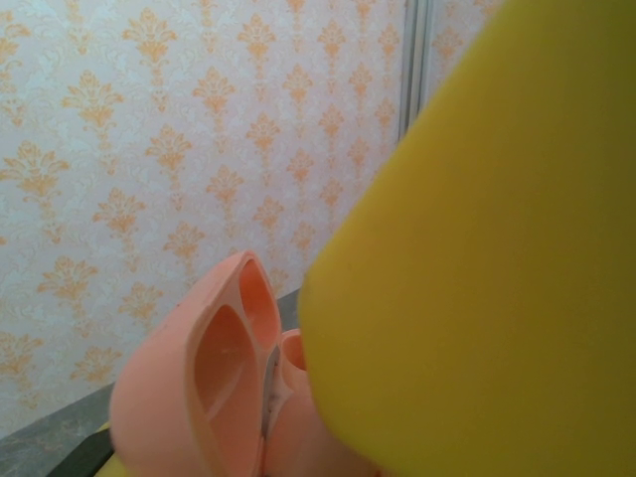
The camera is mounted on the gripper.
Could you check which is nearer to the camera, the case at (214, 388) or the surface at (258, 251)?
The nearer to the camera, of the case at (214, 388) and the surface at (258, 251), is the case at (214, 388).

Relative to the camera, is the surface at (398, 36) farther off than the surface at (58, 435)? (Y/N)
Y.

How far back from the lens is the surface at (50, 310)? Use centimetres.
The scene depth at the surface at (50, 310) is 43.4 cm.

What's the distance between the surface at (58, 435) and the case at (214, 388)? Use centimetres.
Going straight from the surface at (58, 435) to the case at (214, 388) covers 49.5 cm.

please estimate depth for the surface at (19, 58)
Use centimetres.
The range from the camera to the surface at (19, 58) is 35.6 cm.

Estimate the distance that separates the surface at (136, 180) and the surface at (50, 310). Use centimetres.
Straight-line distance, the surface at (136, 180) to the surface at (50, 310): 17.4 cm.

